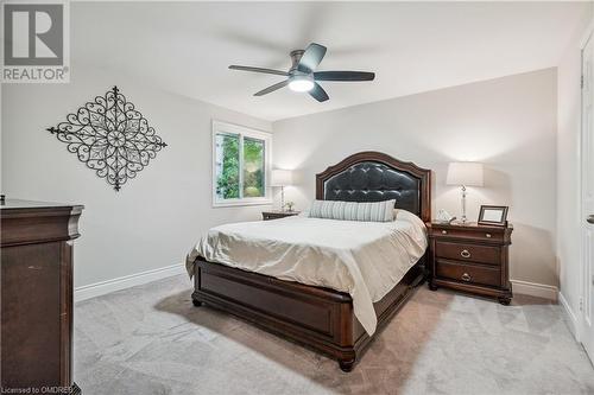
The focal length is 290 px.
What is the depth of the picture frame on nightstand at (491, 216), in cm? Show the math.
Opposite edges: (478, 215), (507, 215)
Actual size: about 32.2 cm
Apparent size = 507 - 478 = 29 px
Depth = focal length * actual size / apparent size = 290 * 32.2 / 29 = 322.0 cm
